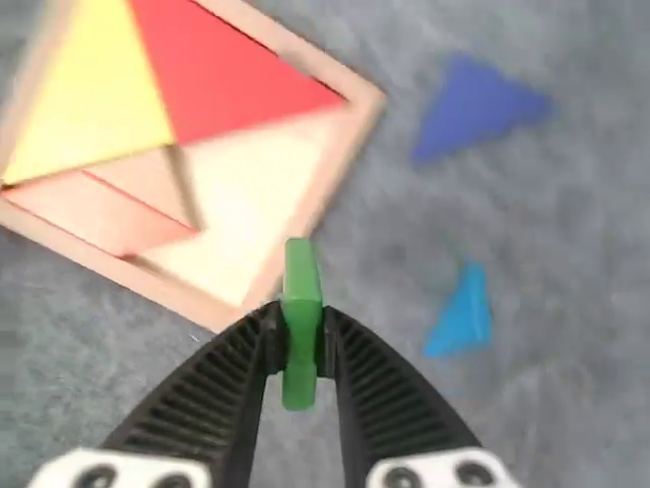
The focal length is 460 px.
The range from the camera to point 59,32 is 17.7 centimeters.
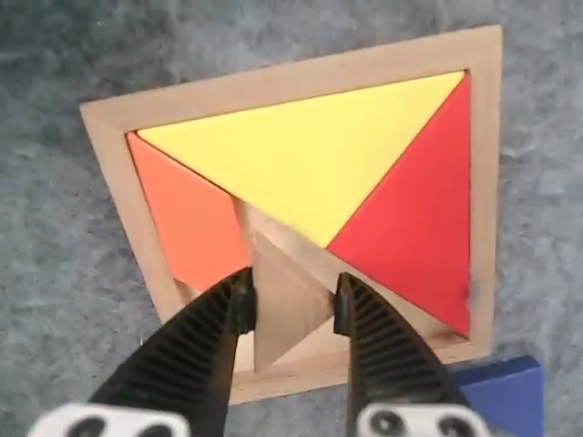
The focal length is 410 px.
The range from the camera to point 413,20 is 13.2 centimeters.
